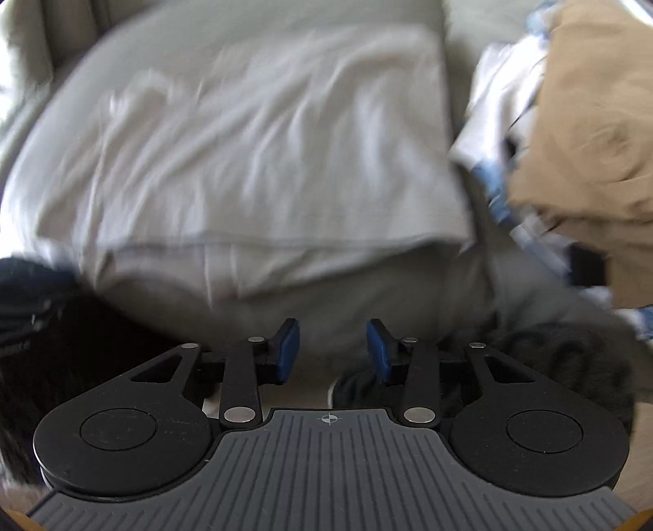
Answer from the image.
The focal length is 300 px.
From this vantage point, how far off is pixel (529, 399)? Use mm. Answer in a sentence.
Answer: Pixel (529, 399) has a depth from the camera of 57 mm.
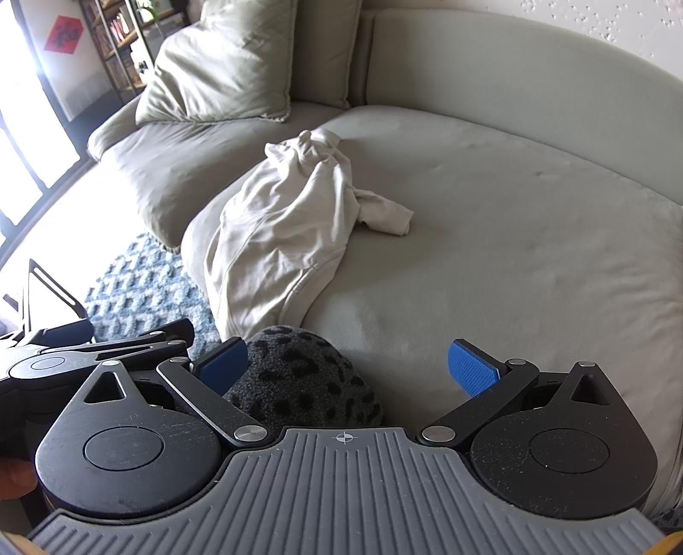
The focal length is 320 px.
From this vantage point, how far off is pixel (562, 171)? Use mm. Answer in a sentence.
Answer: Pixel (562, 171) has a depth from the camera of 473 mm.
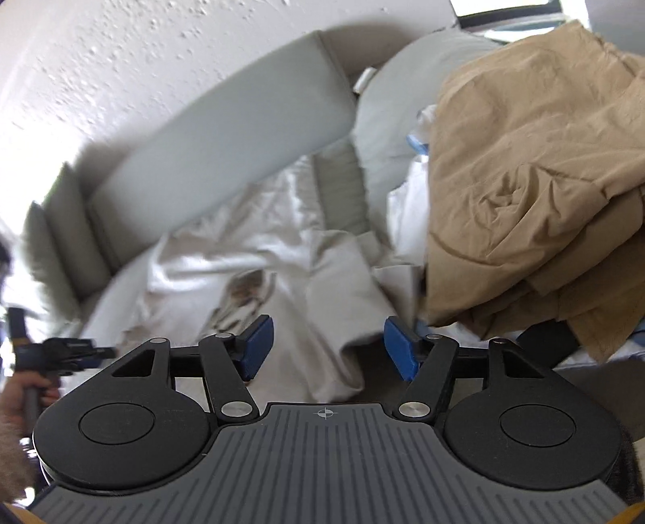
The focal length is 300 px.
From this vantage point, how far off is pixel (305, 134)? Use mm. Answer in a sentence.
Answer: Pixel (305, 134) has a depth from the camera of 602 mm.
